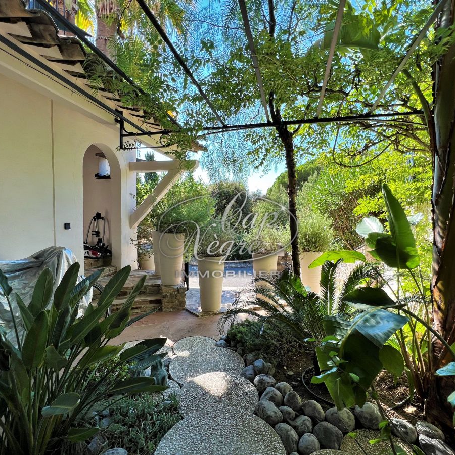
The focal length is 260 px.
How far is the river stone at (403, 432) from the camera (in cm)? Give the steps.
Endpoints: (389, 420), (417, 437)
Real span ≈ 18.3 cm
Span in the image = √((417 - 389)² + (437 - 420)²) = 33 px
Depth = focal length · real span / span in the image = 260 · 18.3 / 33 = 144.2 cm
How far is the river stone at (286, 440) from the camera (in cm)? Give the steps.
Endpoints: (280, 422), (296, 451)
Real span ≈ 19.1 cm
Span in the image = √((296 - 280)² + (451 - 422)²) = 33 px
Depth = focal length · real span / span in the image = 260 · 19.1 / 33 = 150.5 cm
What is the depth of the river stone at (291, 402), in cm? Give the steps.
Endpoints: (284, 396), (301, 406)
Real span ≈ 13.7 cm
Span in the image = √((301 - 284)² + (406 - 396)²) = 20 px
Depth = focal length · real span / span in the image = 260 · 13.7 / 20 = 178.1 cm
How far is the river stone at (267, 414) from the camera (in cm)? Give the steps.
Endpoints: (257, 403), (282, 421)
Real span ≈ 19.9 cm
Span in the image = √((282 - 257)² + (421 - 403)²) = 31 px
Depth = focal length · real span / span in the image = 260 · 19.9 / 31 = 166.9 cm
